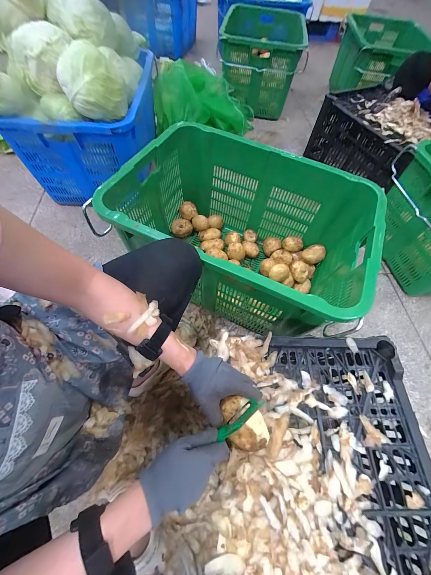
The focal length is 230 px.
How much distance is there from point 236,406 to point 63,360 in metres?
0.294

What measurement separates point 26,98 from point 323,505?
1262 mm

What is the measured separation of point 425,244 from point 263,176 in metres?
0.633

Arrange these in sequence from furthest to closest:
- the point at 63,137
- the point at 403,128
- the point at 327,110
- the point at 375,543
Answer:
1. the point at 327,110
2. the point at 403,128
3. the point at 63,137
4. the point at 375,543

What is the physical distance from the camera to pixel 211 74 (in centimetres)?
135.8

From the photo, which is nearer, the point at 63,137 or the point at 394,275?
the point at 63,137

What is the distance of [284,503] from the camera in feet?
1.097

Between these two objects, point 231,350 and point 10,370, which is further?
point 231,350

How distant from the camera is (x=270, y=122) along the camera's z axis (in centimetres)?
164.4

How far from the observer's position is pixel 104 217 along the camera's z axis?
525mm

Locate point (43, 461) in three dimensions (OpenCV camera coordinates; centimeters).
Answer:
(-26.3, 26.6, 34.6)

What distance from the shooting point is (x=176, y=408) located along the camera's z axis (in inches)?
23.97

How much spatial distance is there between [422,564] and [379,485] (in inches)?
4.09

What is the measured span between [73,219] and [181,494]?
3.586 feet

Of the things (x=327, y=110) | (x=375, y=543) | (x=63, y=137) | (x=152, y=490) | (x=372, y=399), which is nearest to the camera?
(x=152, y=490)

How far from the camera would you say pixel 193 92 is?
121.2 centimetres

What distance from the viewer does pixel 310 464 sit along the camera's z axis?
0.382 meters

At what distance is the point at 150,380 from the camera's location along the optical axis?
64.2 centimetres

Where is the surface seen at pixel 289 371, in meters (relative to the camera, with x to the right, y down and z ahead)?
(0.150, 0.171, 0.459)

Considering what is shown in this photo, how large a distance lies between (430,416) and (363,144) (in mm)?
1175

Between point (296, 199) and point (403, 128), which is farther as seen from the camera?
point (403, 128)

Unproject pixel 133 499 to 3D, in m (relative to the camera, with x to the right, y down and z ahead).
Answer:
(-0.099, 0.253, 0.270)

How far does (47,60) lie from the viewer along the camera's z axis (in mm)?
653
